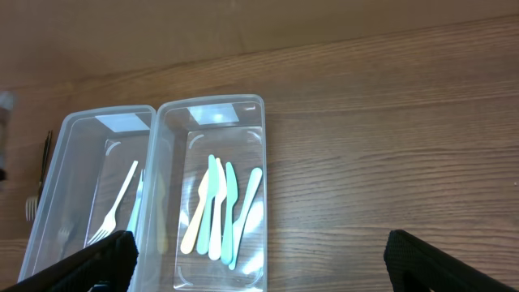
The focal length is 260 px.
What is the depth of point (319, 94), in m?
0.524
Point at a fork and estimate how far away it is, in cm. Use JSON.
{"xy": [107, 227], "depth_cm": 49.3}
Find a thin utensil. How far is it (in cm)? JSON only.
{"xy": [29, 208], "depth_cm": 53.7}
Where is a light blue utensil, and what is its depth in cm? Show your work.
Location: (256, 173)
Edges: (233, 249), (257, 168)
Span in pixels = √((257 − 233)² + (249 − 168)²) = 84 px
Actual span ≈ 14.3 cm
Depth = focal length × actual span / span in pixels = 260 × 14.3 / 84 = 44.3 cm
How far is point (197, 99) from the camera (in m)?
0.447
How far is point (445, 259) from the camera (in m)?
0.068
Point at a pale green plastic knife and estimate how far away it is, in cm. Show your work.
Location: (231, 177)
Edges: (227, 264), (232, 166)
Span in pixels = √((232 − 227)² + (264 − 166)²) = 98 px
Actual span ≈ 16.4 cm
Depth = focal length × actual span / span in pixels = 260 × 16.4 / 98 = 43.5 cm
